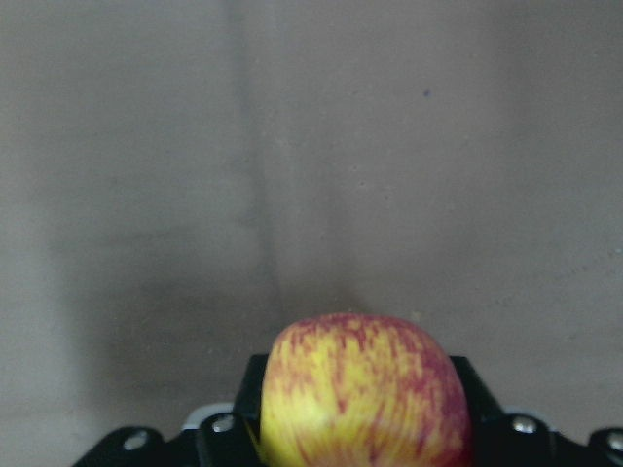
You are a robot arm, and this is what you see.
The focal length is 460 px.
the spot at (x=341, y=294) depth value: 16.2 cm.
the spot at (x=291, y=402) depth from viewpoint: 10.8 cm.
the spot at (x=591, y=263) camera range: 15.8 cm.
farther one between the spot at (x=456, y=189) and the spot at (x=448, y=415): The spot at (x=456, y=189).
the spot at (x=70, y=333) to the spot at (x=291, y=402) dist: 10.5 cm.
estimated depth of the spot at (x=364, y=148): 15.4 cm.
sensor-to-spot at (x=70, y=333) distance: 16.9 cm.
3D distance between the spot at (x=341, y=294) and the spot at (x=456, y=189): 5.4 cm.
